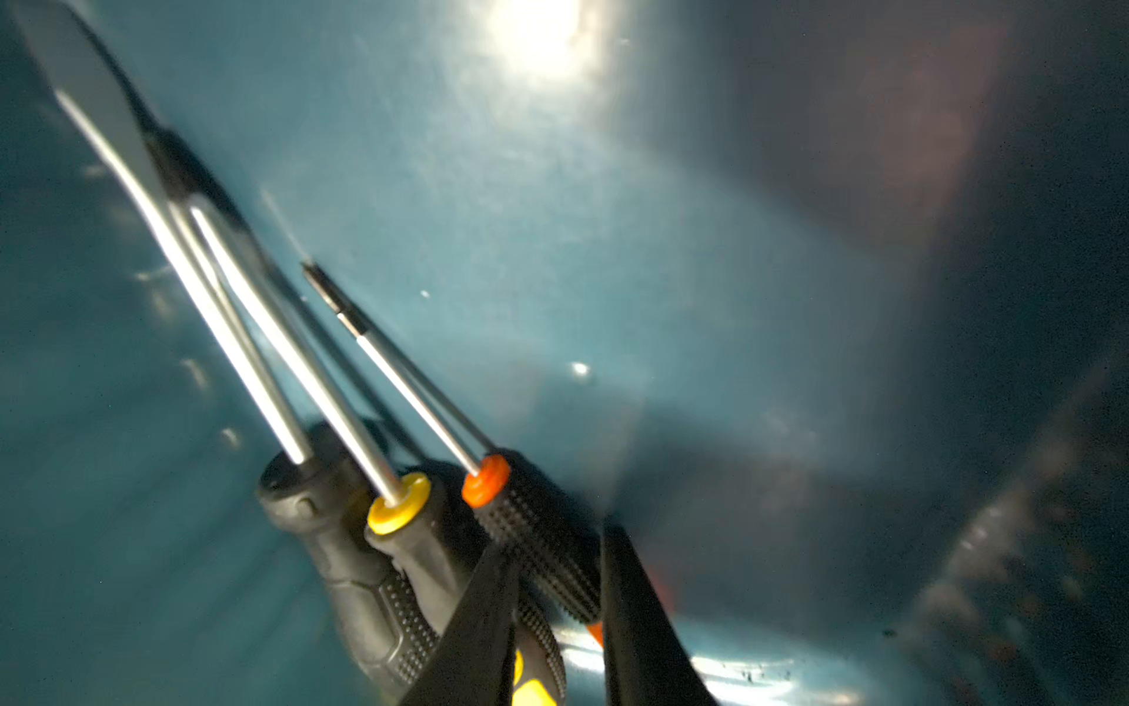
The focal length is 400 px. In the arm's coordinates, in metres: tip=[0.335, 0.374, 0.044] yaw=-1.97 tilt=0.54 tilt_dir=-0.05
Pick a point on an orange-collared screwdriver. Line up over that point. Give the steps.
Orange-collared screwdriver: pixel (485, 479)
Where the gripper would land: (577, 571)
Offset right in the image ≈ -0.018 m
Offset up in the image ≈ 0.022 m
Image right, in the arm's axes = (cos(yaw), sin(yaw)) = (cos(-1.97), sin(-1.97)) = (-0.389, -0.921)
Image up, in the arm's axes = (-sin(yaw), cos(yaw)) = (0.921, -0.389)
Move = offset right * image right + offset up * image up = -0.018 * (-0.389, -0.921) + 0.022 * (0.921, -0.389) = (0.027, 0.008) m
Target = tip + move = (0.335, 0.374) + (0.027, 0.008) = (0.362, 0.382) m
Length of the move = sqrt(0.027^2 + 0.008^2) = 0.028 m
Lined up before moving (within 0.02 m)? 0.028 >= 0.02, so no
